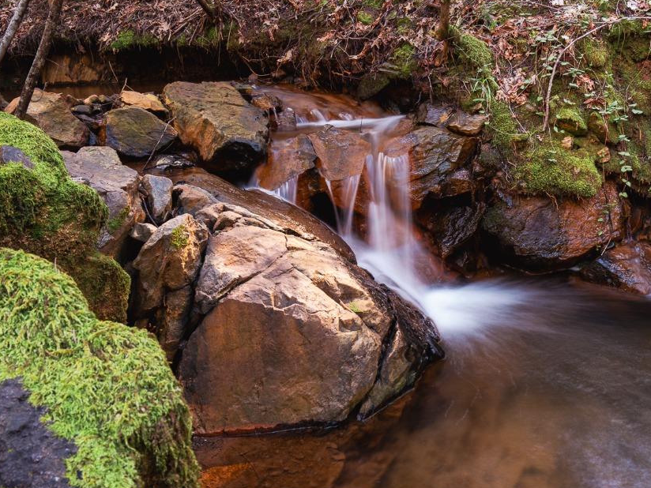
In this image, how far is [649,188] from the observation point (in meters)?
6.26

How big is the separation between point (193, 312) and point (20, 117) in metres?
2.31

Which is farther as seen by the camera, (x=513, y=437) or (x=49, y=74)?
(x=49, y=74)

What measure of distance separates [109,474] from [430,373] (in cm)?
367

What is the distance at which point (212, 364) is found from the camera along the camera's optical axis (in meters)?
4.29

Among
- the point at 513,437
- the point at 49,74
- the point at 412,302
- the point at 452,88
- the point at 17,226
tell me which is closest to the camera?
the point at 17,226

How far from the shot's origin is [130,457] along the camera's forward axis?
168 centimetres

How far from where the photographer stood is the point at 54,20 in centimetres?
514

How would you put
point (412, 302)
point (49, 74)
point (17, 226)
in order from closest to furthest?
point (17, 226) < point (412, 302) < point (49, 74)

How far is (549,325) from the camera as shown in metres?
5.54

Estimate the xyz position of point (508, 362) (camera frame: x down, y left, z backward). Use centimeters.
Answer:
(100, -155, -506)

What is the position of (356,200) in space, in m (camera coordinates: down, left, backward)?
(-0.45, -0.35, -6.53)

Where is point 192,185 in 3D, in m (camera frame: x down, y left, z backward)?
(-0.50, 1.14, -5.66)

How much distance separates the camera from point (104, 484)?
1.58 metres

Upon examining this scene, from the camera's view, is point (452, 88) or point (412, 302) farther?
point (452, 88)

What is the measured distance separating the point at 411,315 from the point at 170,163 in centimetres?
296

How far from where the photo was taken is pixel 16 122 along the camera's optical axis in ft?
12.0

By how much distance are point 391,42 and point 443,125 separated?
5.27 ft

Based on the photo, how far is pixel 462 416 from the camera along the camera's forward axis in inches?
172

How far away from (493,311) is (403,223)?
1349 millimetres

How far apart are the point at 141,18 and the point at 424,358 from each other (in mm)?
6943

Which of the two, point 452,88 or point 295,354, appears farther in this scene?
point 452,88

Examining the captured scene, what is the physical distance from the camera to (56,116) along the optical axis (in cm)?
686
